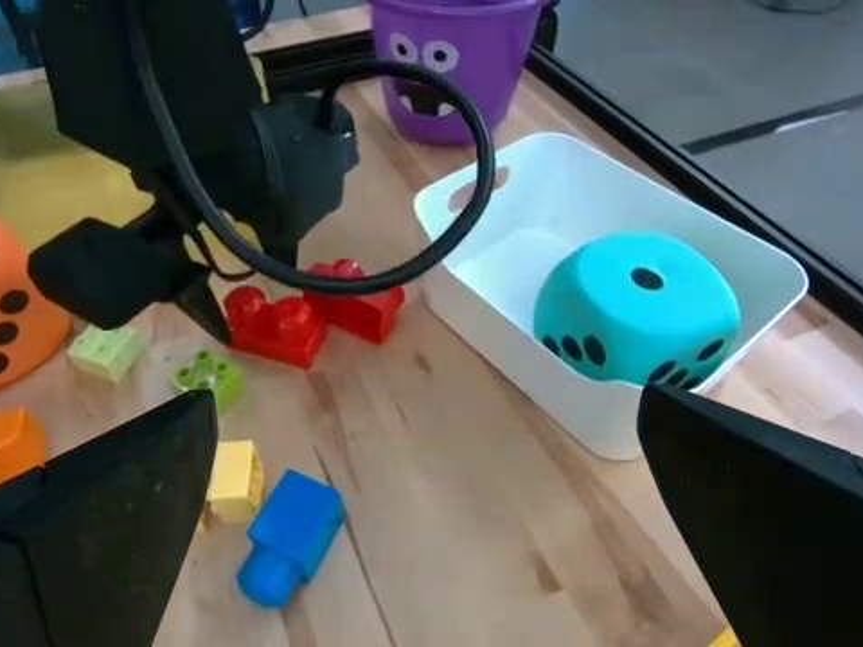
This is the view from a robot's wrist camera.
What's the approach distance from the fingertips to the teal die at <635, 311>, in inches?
around 7.0 inches
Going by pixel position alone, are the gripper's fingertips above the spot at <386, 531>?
yes
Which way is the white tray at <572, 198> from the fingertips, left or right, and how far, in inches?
4.9 inches right
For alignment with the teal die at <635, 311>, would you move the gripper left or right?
right
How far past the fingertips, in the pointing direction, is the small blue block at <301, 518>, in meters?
around 0.134 meters
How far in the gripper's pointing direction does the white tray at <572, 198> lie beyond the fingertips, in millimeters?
around 343 millimeters
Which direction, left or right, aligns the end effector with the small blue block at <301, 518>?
left
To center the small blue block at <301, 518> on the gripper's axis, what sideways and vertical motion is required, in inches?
2.1 inches left, 5.2 inches down
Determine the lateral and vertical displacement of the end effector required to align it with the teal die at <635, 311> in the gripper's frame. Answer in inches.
4.4 inches right, 1.7 inches down
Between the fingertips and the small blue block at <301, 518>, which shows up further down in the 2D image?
the small blue block at <301, 518>
